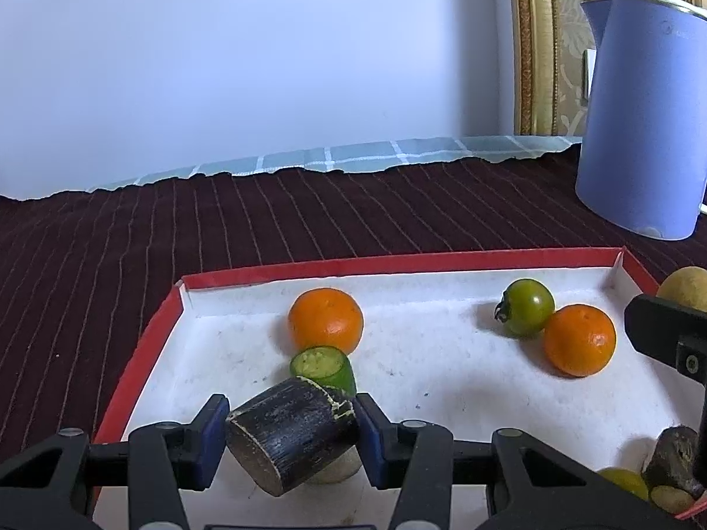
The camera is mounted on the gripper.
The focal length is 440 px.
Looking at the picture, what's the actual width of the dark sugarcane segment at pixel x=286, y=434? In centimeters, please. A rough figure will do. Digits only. 4
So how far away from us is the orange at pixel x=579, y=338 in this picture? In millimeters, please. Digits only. 198
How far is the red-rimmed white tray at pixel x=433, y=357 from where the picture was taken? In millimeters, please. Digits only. 244
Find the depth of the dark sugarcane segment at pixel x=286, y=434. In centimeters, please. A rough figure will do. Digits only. 13
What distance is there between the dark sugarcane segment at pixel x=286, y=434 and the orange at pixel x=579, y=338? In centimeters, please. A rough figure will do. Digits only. 17
